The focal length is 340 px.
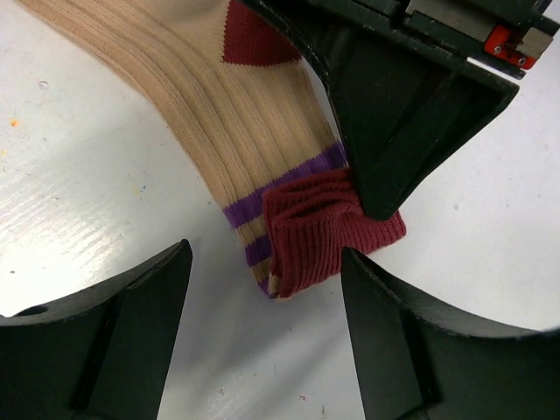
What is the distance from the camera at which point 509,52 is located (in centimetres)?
10.8

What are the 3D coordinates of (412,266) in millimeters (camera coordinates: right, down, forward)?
(80, 32, 205)

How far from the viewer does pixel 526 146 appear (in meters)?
0.24

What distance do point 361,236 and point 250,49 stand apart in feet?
0.36

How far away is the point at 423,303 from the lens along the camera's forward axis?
0.09m

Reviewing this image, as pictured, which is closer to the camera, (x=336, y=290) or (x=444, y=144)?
(x=444, y=144)

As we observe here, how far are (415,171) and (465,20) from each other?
56 millimetres

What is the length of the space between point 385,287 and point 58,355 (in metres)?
0.08

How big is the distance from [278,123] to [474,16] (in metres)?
0.10

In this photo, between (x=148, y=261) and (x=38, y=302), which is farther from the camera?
(x=38, y=302)

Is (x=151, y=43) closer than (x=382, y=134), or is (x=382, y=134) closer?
(x=382, y=134)

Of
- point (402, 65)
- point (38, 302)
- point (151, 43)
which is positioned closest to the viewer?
point (402, 65)

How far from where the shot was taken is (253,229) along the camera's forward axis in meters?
0.17

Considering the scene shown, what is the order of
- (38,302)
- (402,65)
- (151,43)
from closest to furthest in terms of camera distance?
(402,65) → (38,302) → (151,43)

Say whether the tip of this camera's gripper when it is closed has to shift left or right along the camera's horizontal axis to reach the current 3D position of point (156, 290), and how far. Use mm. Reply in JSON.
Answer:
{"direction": "left", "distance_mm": 33}

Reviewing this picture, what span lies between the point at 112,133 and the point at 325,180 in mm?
103

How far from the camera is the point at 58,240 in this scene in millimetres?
149

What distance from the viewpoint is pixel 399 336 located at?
3.08 inches

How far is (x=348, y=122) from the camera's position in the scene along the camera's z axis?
12.7cm

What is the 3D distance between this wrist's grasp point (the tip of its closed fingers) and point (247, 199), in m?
0.04

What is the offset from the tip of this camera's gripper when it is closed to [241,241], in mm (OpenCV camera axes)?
(-13, -3, 25)

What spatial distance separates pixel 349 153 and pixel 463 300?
142 millimetres

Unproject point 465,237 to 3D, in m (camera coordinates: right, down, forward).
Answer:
(0.121, 0.016, 0.219)

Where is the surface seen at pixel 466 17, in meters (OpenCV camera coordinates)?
(0.057, -0.059, 0.103)

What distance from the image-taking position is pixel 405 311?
3.19 inches

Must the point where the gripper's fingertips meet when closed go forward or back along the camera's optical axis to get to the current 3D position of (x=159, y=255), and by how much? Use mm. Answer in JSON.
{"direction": "back", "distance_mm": 25}

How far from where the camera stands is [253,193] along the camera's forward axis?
0.574ft
